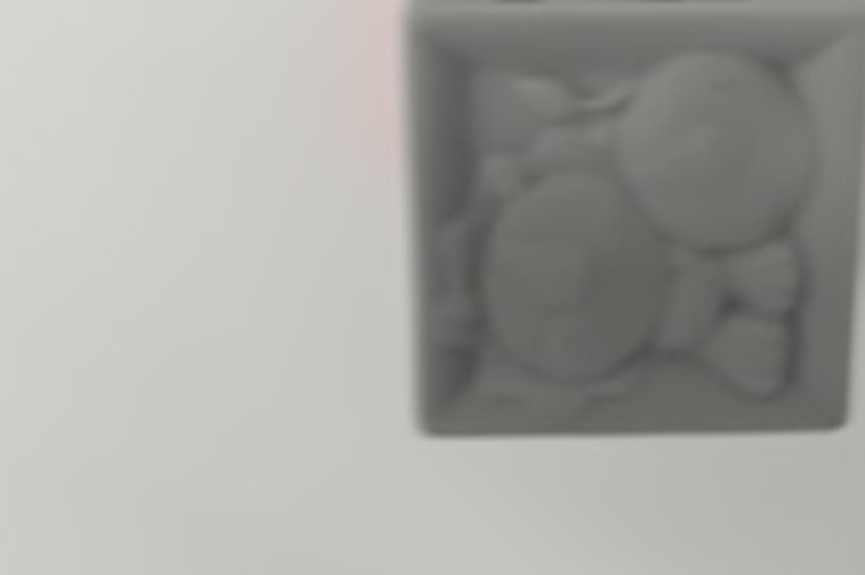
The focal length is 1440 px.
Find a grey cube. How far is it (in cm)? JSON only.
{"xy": [638, 109], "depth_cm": 16.9}
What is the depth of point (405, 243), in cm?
28.3
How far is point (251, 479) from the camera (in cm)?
29.9
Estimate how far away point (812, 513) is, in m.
0.299
